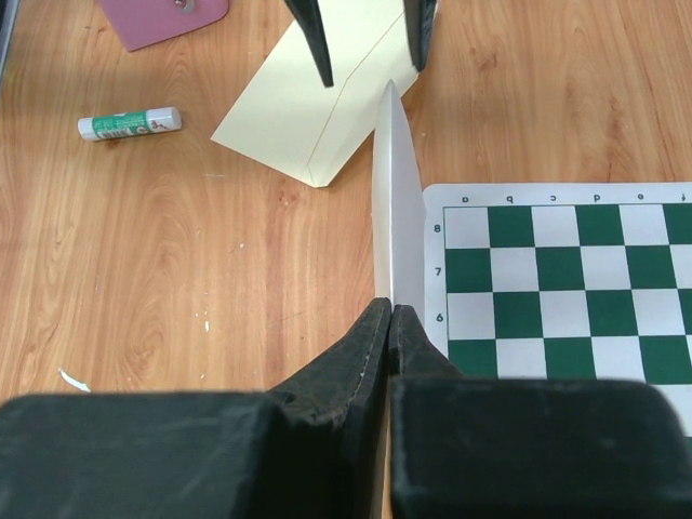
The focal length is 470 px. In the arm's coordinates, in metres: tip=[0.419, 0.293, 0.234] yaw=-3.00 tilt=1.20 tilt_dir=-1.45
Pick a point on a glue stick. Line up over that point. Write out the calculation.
Glue stick: pixel (152, 121)
Going straight down, the gripper lands at: (391, 370)
Gap right in the picture ≈ -0.210 m
Gap up in the picture ≈ 0.211 m
Picture right, in the arm's axes = (cos(yaw), sin(yaw)) = (cos(-3.00), sin(-3.00)) = (-0.990, -0.141)
Picture up, in the arm's axes = (-sin(yaw), cos(yaw)) = (0.141, -0.990)
Move = gap right * picture right + gap up * picture up = -0.210 * (-0.990, -0.141) + 0.211 * (0.141, -0.990) = (0.238, -0.179) m
Target = tip + move = (0.419, 0.293) + (0.238, -0.179) = (0.657, 0.114) m
Length of the move = sqrt(0.238^2 + (-0.179)^2) = 0.298 m
Lined up to begin with (within 0.02 m)? 0.298 >= 0.02, so no
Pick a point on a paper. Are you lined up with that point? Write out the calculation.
Paper: pixel (295, 124)
Going straight down, the gripper lands at: (391, 370)
Gap right in the picture ≈ -0.089 m
Gap up in the picture ≈ 0.217 m
Picture right, in the arm's axes = (cos(yaw), sin(yaw)) = (cos(-3.00), sin(-3.00)) = (-0.990, -0.141)
Picture up, in the arm's axes = (-sin(yaw), cos(yaw)) = (0.141, -0.990)
Move = gap right * picture right + gap up * picture up = -0.089 * (-0.990, -0.141) + 0.217 * (0.141, -0.990) = (0.119, -0.202) m
Target = tip + move = (0.419, 0.293) + (0.119, -0.202) = (0.538, 0.091) m
Length of the move = sqrt(0.119^2 + (-0.202)^2) = 0.234 m
Lined up (within 0.02 m)? 0.234 >= 0.02, so no
